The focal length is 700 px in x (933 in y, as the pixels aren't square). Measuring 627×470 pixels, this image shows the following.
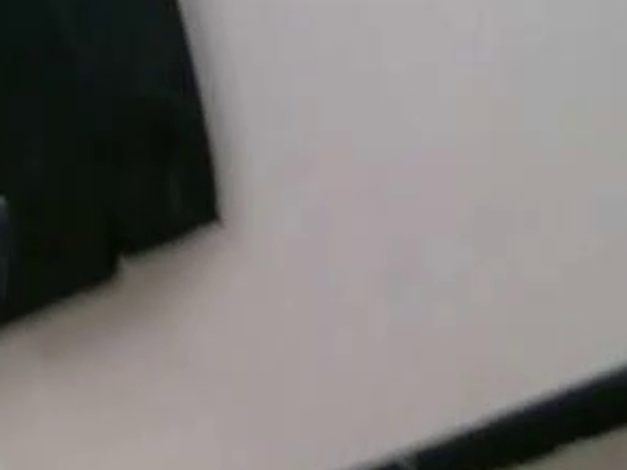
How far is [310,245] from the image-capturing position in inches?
25.99

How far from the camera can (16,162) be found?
1.821 feet

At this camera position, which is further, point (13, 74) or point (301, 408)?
point (301, 408)

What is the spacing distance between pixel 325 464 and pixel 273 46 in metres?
0.344

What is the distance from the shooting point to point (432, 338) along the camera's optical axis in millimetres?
710

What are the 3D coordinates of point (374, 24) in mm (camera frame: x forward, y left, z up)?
(597, -50, 135)

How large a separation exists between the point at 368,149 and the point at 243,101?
0.117 m

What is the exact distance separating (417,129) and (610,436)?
0.326 m

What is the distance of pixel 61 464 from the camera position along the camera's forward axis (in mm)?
713

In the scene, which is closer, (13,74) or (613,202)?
(13,74)

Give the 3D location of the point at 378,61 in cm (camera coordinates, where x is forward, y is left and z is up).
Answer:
(60.8, -5.4, 11.3)

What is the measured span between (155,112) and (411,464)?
0.391 meters

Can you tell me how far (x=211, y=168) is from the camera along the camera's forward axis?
0.604 m

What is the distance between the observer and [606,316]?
2.371 feet

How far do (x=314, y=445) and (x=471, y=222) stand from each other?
9.35 inches

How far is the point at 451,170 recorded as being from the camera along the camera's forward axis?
25.61 inches

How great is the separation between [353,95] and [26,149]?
0.922ft

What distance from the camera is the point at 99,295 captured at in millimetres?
653

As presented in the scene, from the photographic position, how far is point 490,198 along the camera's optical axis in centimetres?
66.5

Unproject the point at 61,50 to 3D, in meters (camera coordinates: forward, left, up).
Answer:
(0.538, 0.204, 0.111)
